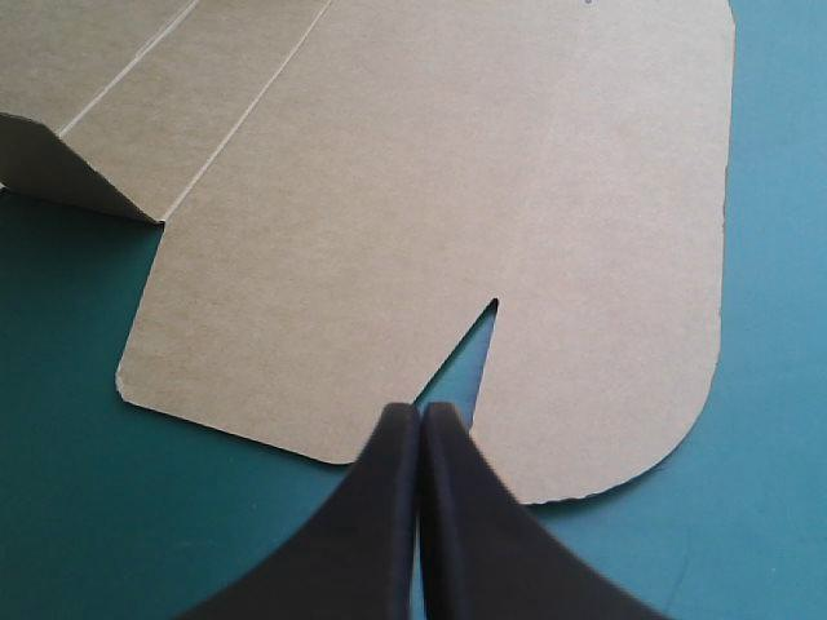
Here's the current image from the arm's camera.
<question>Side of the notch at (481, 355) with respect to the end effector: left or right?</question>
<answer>That's right.</answer>
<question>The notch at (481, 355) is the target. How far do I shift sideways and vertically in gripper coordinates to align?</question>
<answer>Move 0.029 meters to the right and 0.057 meters down.</answer>
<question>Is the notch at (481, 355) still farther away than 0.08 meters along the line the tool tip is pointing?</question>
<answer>Yes.</answer>
